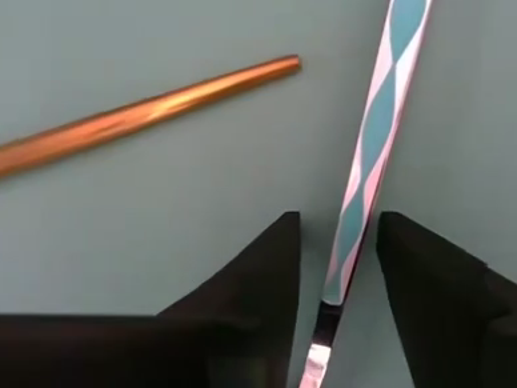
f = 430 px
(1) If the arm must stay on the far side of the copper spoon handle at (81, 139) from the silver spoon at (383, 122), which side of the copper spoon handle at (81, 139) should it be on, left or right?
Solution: left
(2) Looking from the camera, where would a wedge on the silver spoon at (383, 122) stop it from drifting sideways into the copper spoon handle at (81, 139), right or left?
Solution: left
